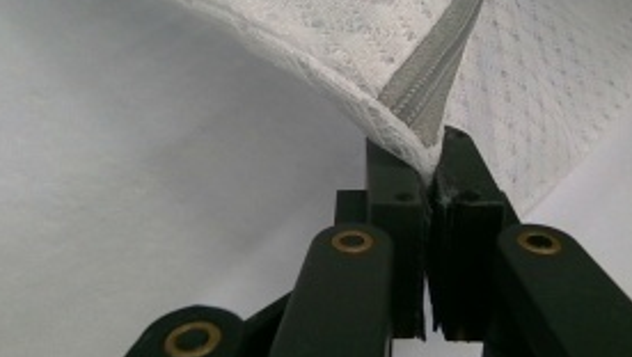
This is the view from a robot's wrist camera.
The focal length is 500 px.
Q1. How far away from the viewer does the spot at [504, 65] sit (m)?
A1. 0.159 metres

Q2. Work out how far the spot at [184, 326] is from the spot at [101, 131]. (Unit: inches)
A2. 2.9 inches

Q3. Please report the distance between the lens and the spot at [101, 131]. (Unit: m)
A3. 0.122 metres

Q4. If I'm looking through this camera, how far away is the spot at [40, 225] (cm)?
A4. 11.3 centimetres

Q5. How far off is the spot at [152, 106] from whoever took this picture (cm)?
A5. 12.7 centimetres

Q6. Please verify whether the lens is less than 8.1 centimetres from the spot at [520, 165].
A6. nope

